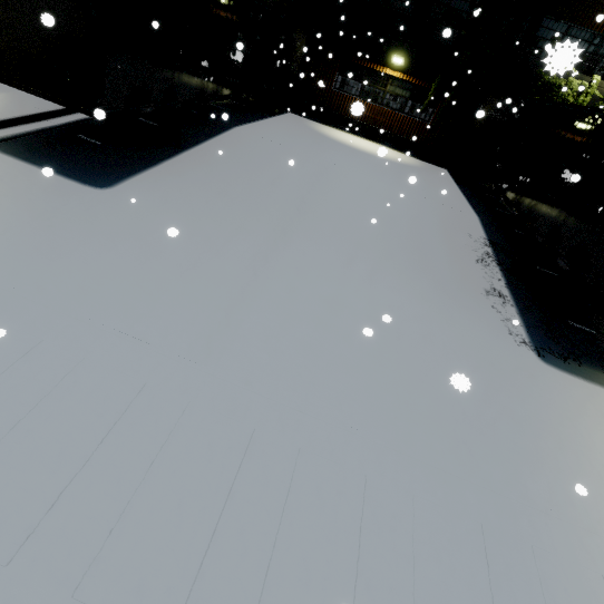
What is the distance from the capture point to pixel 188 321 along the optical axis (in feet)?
17.1

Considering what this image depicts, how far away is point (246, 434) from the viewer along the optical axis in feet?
13.9

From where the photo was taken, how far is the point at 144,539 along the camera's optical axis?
10.7ft

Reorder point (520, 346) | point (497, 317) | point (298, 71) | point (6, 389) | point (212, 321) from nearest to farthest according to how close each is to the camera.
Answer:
1. point (6, 389)
2. point (212, 321)
3. point (520, 346)
4. point (497, 317)
5. point (298, 71)

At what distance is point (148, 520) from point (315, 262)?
521 centimetres

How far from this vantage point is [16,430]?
11.6 feet

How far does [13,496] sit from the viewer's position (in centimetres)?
319

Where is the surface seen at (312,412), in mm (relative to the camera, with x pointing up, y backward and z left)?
(-1415, -4700, -132)

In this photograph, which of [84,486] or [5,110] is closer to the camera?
[84,486]

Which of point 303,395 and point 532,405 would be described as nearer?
point 303,395

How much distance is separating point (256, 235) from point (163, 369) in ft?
12.6

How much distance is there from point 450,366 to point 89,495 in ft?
17.5

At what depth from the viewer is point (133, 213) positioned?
683cm

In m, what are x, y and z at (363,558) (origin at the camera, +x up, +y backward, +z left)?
(-2.49, -3.66, -0.60)

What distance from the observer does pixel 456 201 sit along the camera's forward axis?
13586mm

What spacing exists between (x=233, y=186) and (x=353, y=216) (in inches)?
130

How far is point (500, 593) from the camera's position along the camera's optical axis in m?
3.83

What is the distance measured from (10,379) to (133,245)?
9.52 ft

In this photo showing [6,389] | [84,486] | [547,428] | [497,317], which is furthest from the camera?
[497,317]

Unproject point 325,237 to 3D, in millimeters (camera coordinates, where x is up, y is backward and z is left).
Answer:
(1520, -8293, -556)

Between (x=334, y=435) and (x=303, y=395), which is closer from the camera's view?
(x=334, y=435)

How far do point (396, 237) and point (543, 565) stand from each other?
6.93 meters

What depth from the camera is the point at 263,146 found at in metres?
11.9
